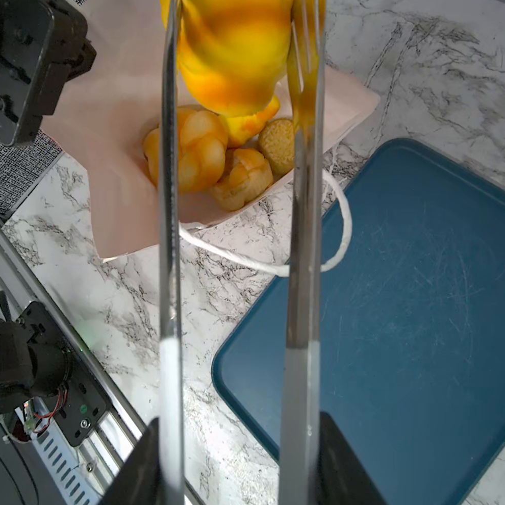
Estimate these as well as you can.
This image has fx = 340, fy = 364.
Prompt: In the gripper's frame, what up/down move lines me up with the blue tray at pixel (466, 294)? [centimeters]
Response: 12.7 down

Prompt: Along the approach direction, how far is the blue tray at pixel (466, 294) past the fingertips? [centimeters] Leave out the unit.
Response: 25.5

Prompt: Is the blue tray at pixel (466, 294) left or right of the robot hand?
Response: right

